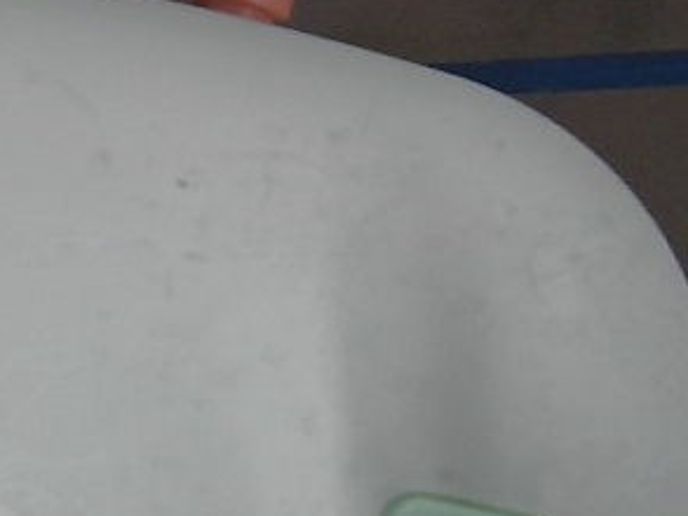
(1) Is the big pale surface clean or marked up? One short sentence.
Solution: It's marked with faint smudges and a few small dark specks.
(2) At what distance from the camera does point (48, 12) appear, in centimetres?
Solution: Point (48, 12) sits about 16.0 cm away.
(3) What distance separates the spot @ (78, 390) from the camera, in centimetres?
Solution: Approximately 15.3 cm.
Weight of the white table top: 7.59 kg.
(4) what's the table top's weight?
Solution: 7.59 kg
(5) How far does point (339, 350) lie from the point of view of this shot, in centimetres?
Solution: Estimated at 15.2 cm.
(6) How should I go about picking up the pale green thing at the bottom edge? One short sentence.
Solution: Move the camera to get all of it in view first, since only its rounded corner shows, then plan the grasp.
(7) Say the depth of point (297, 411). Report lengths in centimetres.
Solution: 15.2 cm.
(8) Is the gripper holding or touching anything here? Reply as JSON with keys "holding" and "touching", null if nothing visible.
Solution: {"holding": null, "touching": null}
